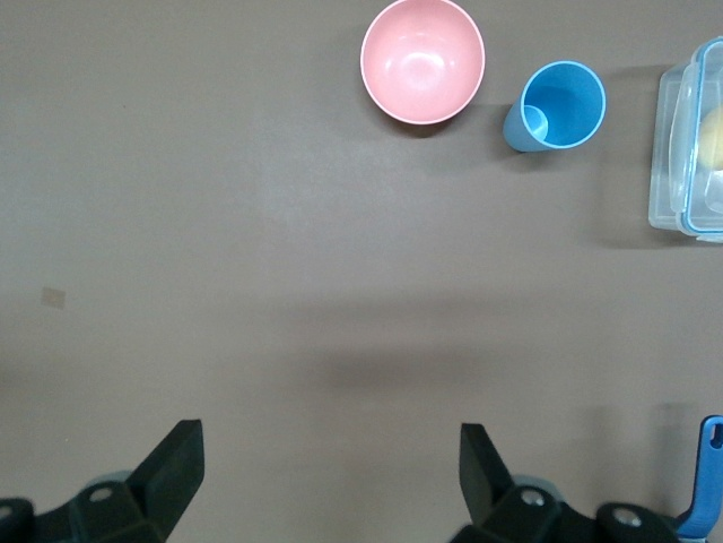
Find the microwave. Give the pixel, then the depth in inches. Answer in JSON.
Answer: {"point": null, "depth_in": null}
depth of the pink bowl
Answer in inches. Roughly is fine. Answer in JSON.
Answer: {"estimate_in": 20}
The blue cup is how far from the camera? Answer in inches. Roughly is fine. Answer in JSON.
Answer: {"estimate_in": 20}
